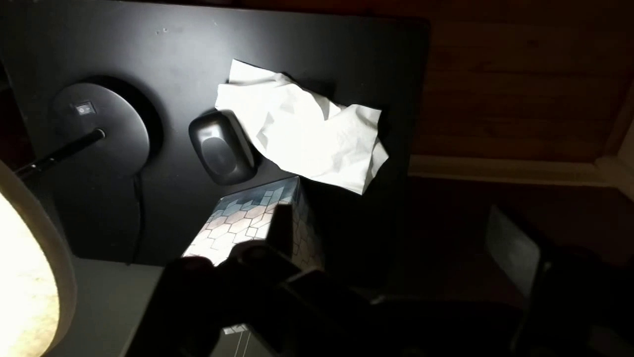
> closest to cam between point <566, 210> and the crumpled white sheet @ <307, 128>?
The crumpled white sheet @ <307, 128>
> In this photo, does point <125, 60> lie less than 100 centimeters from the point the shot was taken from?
Yes
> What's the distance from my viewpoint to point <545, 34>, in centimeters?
94.4 centimeters
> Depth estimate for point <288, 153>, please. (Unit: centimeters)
43.4 centimeters
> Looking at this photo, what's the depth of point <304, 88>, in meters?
0.396 meters
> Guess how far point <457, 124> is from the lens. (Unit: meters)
1.089 meters
